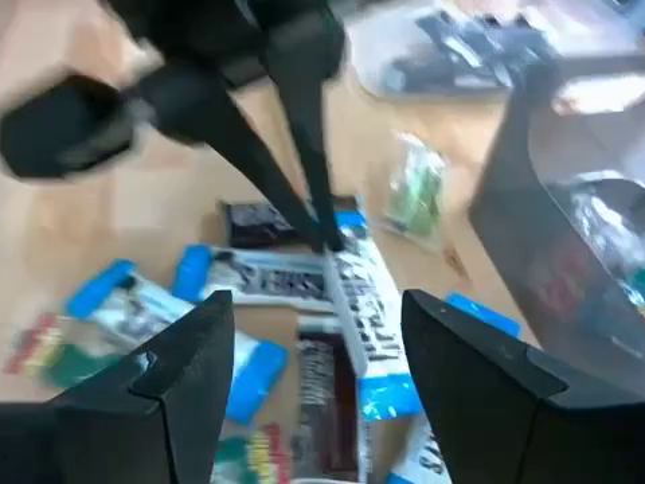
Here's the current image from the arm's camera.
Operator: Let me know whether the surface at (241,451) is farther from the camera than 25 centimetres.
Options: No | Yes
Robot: No
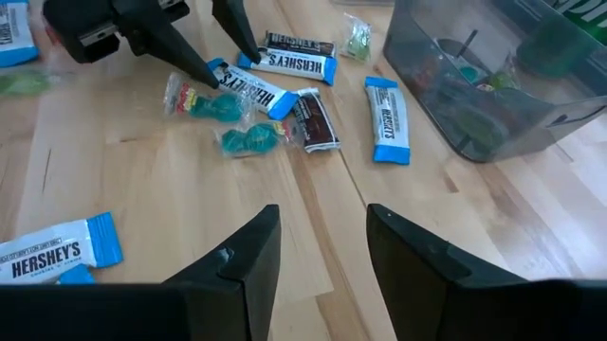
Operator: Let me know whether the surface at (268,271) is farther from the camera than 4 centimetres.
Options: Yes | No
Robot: Yes
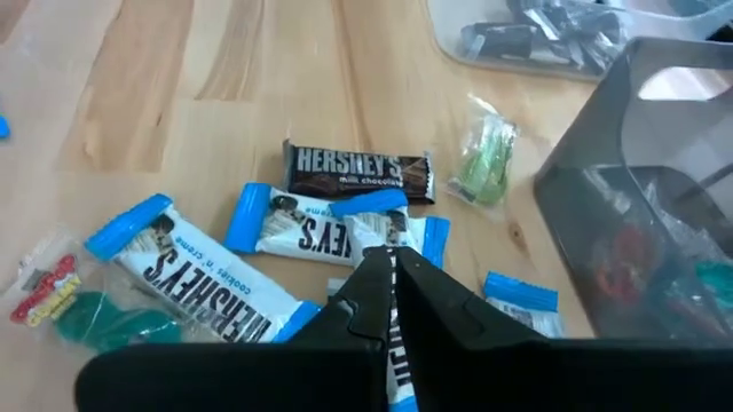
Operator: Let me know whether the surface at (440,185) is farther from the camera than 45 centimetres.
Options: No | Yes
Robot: No
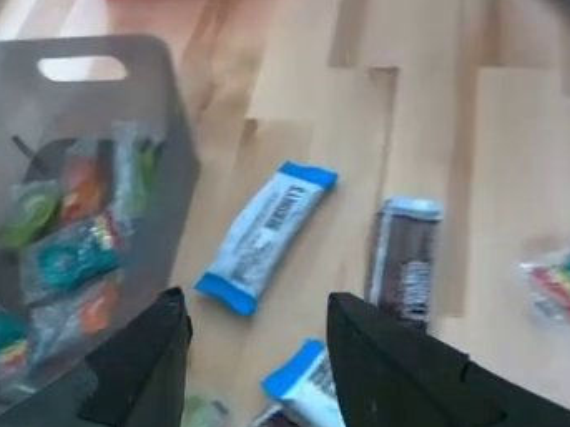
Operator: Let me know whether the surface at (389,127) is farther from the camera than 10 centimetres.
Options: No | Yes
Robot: Yes
